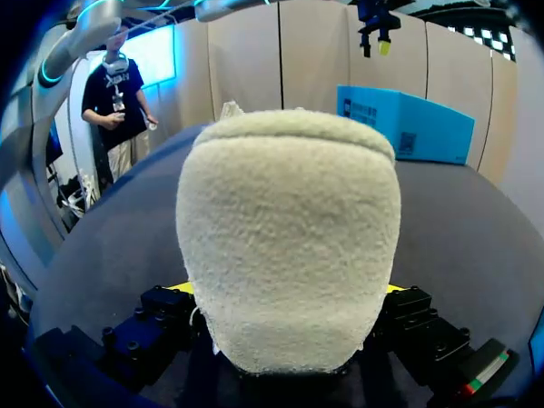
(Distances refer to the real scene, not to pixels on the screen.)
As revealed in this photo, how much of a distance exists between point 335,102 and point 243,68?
874 millimetres

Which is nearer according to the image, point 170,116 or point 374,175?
point 374,175

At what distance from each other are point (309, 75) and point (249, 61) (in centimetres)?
52.7

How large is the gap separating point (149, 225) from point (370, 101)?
497mm

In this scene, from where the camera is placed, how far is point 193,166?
4.6 cm

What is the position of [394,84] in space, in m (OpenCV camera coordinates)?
(1.109, -1.134, 1.254)

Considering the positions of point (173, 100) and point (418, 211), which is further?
point (173, 100)

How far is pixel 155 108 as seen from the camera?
157.6 centimetres

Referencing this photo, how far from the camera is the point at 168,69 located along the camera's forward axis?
1.366 metres

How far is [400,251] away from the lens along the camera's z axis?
14.7cm

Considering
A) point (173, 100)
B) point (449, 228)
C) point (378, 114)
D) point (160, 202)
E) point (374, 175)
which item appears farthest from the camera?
point (173, 100)

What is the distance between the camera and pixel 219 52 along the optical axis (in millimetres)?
1330

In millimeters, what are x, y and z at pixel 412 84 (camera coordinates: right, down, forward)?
(1289, -1161, 1166)

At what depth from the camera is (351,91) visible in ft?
1.481

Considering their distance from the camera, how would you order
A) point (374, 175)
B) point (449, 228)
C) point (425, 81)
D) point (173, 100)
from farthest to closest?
point (173, 100), point (425, 81), point (449, 228), point (374, 175)

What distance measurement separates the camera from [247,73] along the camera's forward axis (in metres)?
1.365

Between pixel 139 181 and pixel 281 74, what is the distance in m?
1.425

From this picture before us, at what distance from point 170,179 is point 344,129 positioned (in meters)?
0.346

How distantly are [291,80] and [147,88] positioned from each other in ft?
4.836

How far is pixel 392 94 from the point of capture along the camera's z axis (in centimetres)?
27.1

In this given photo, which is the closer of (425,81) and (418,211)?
(418,211)

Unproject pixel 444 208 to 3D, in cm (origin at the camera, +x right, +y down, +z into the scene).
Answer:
(24.2, 0.4, 18.8)

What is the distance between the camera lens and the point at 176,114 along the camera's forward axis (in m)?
1.682
